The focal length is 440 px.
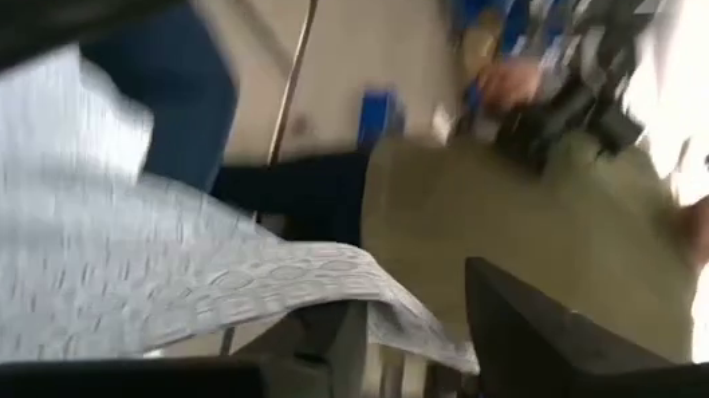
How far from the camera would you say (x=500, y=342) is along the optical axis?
0.080 metres

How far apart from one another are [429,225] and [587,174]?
0.760 ft

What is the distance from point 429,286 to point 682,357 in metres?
0.325

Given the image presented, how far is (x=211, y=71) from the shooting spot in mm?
262

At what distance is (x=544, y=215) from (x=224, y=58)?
18.67 inches

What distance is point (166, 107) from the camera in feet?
0.864

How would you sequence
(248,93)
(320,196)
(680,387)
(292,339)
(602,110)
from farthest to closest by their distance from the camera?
(248,93)
(320,196)
(602,110)
(292,339)
(680,387)

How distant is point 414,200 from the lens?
2.206 ft

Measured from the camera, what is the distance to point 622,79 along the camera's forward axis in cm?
55.2

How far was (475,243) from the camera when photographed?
0.611 m

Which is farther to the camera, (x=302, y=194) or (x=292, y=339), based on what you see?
(x=302, y=194)

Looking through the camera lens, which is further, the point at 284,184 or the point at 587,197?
the point at 284,184

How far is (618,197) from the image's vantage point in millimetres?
572

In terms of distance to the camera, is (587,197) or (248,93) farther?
(248,93)

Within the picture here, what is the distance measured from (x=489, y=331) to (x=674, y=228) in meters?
0.636

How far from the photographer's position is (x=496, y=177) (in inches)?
24.33

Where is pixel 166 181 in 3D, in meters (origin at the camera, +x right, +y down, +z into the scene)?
(-0.102, -0.009, 0.243)

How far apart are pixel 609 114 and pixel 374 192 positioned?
360mm

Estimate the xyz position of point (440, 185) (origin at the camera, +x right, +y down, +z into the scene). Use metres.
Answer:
(0.131, -0.020, 0.653)

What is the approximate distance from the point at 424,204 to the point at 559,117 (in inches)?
8.92

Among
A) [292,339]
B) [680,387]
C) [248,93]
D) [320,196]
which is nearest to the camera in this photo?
[680,387]

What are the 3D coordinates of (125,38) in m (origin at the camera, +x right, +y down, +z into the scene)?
(-0.124, -0.087, 0.243)

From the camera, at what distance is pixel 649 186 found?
585 millimetres
